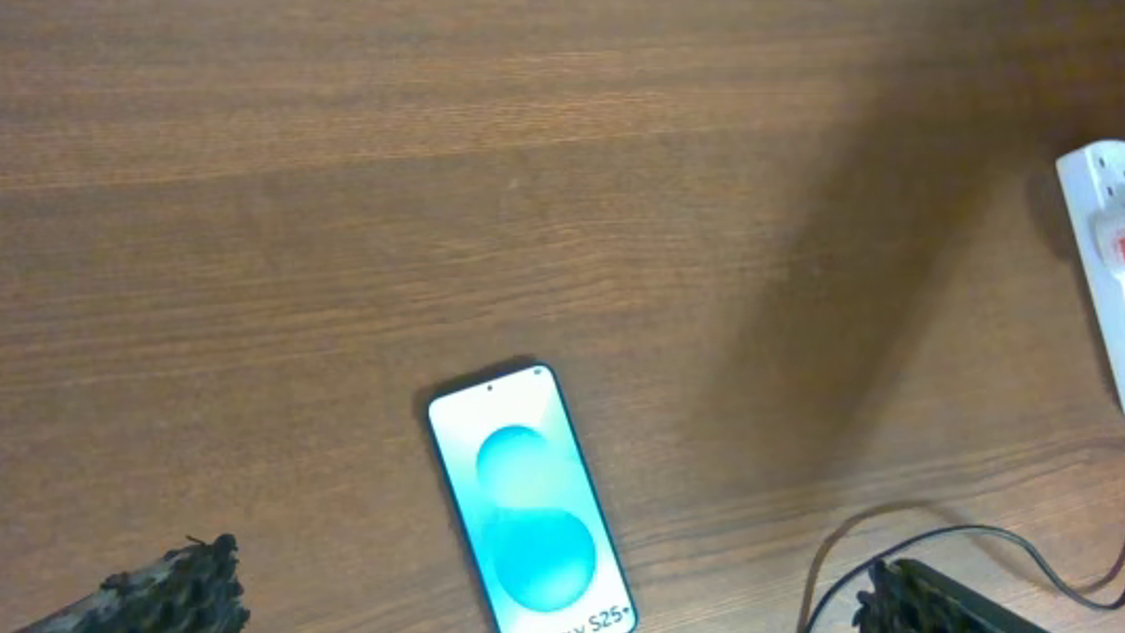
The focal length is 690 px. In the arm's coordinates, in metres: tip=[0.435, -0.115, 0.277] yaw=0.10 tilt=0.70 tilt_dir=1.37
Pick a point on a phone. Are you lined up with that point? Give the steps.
Phone: pixel (518, 480)
Where the gripper would land if lowered vertically: (431, 514)
Offset right in the image ≈ 0.045 m
Offset up in the image ≈ 0.019 m
Image right, in the arm's axes = (cos(yaw), sin(yaw)) = (cos(0.10), sin(0.10)) = (0.995, 0.100)
Image up, in the arm's axes = (-sin(yaw), cos(yaw)) = (-0.100, 0.995)
Move = offset right * image right + offset up * image up = 0.045 * (0.995, 0.100) + 0.019 * (-0.100, 0.995) = (0.043, 0.023) m
New position = tip + move = (0.435, -0.115) + (0.043, 0.023) = (0.478, -0.092) m
Length of the move = sqrt(0.043^2 + 0.023^2) = 0.049 m
Lined up (within 0.02 m)? 0.049 >= 0.02, so no
